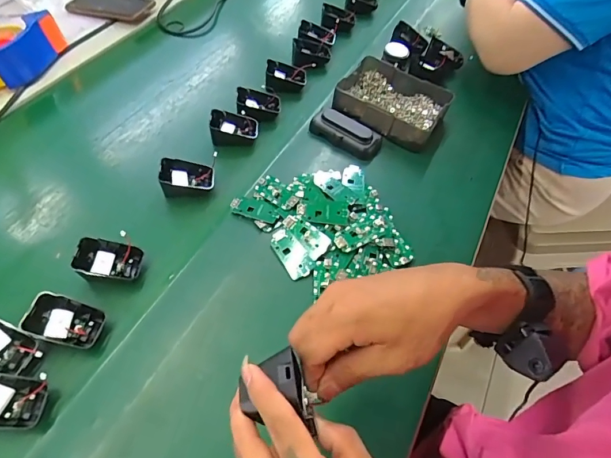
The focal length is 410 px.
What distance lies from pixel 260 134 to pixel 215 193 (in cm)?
13.4

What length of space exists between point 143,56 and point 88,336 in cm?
55.5

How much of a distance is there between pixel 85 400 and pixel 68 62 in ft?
2.100

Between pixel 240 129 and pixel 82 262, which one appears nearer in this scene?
pixel 82 262

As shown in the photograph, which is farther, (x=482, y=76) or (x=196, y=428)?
(x=482, y=76)

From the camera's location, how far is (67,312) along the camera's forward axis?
0.413 meters

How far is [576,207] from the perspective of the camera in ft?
2.628

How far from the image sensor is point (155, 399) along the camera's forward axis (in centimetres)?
39.0

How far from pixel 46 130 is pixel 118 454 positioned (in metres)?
0.585

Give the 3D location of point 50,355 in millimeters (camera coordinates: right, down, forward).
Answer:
(-255, 126, 403)

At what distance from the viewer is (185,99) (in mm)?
660

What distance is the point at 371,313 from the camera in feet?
0.857

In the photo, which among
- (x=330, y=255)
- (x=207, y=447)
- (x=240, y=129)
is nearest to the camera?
(x=207, y=447)

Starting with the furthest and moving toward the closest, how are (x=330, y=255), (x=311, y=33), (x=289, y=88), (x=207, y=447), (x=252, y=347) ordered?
(x=311, y=33) → (x=289, y=88) → (x=330, y=255) → (x=252, y=347) → (x=207, y=447)

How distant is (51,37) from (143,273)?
47.3 cm

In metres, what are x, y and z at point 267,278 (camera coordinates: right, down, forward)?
(-0.045, 0.057, 0.476)

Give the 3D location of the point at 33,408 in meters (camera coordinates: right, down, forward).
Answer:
(-0.253, 0.166, 0.375)

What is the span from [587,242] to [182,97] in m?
0.864

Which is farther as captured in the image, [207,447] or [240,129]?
[240,129]

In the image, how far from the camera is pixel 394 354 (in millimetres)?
272

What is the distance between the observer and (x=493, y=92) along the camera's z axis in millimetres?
744

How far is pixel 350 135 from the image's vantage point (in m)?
0.595

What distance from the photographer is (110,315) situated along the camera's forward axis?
44.9 cm
